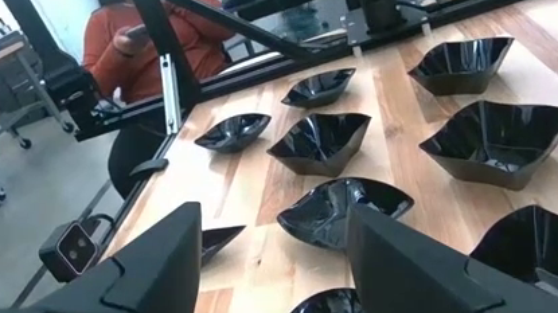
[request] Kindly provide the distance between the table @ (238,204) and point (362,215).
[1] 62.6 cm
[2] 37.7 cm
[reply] [2]
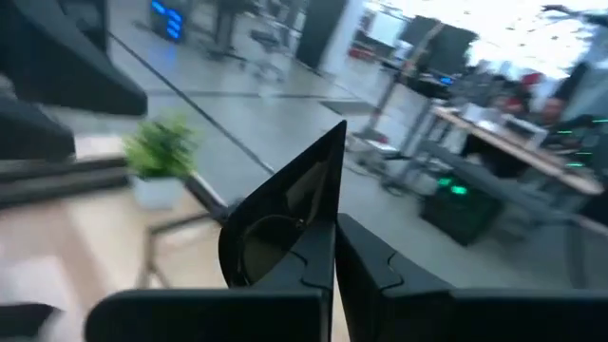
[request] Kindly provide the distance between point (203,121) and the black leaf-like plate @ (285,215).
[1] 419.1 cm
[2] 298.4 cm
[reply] [2]
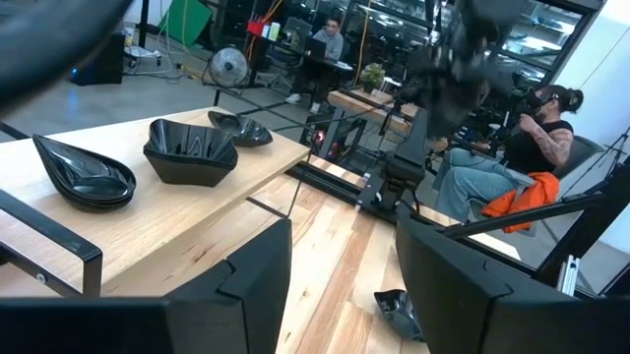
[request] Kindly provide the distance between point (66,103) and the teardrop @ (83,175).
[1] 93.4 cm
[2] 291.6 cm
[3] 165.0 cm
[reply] [2]
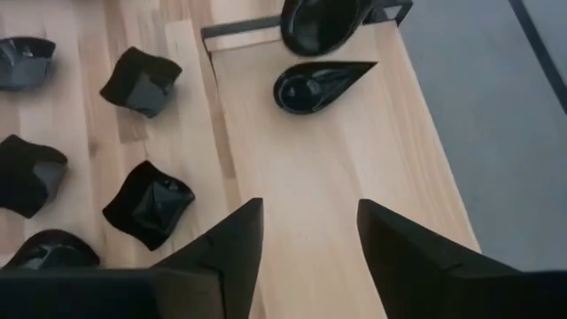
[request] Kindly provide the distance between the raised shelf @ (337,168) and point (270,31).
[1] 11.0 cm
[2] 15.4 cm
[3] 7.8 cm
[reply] [2]
